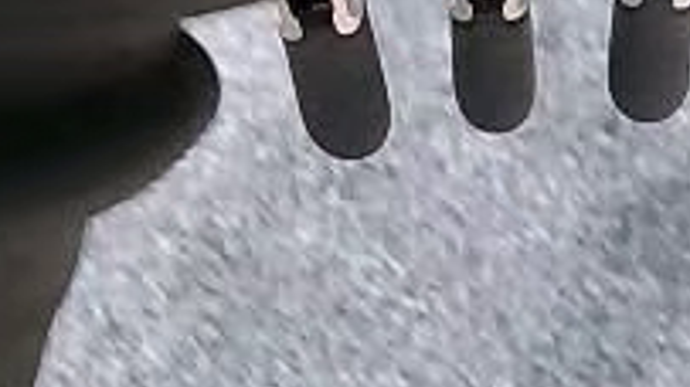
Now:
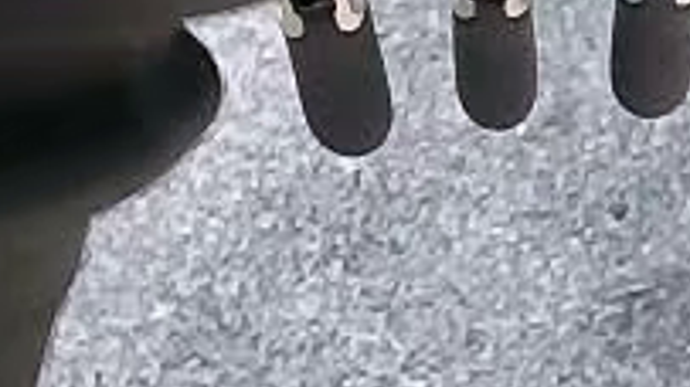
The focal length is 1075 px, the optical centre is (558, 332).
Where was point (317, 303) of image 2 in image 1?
[316, 229]
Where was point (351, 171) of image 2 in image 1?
hidden
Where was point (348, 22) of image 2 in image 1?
on the gripper
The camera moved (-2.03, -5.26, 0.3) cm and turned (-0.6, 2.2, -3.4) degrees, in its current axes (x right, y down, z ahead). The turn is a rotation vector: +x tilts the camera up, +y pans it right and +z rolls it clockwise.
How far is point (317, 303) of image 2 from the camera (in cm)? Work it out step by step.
Match in image 1: (316, 229)
Lens distortion: small
Corrected for the turn = (316, 229) rotated by (0.6, -2.2, 3.4) degrees = (279, 201)
Shift in y = 201 - 303 = -102 px
Pixels from centre = 201 - 332 = -131 px
Depth = (focal length * move down - pixels from centre * move ahead) / shift = (1075 * (-5.26) - (-131) * 0.3) / (-102) = (-5654.5 - (-39.3)) / (-102) = -5615.2 / (-102) = 55.1 cm
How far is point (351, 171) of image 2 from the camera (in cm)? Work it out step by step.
Match in image 1: hidden, so can't triangulate
Depth by eye ~ 57.6 cm
